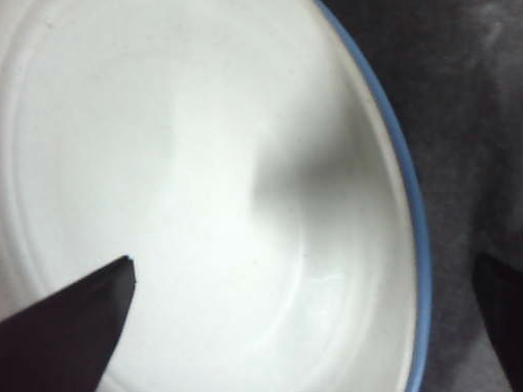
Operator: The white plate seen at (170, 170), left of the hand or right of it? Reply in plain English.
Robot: Relative to my fingers, the white plate seen at (170, 170) is on my left.
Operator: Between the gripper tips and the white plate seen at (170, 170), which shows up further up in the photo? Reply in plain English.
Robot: In the photo, the white plate seen at (170, 170) appears further up.
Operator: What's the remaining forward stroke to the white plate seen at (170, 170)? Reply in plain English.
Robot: Along where the gripper points, the separation between its tips and the white plate seen at (170, 170) is 5.4 centimetres.
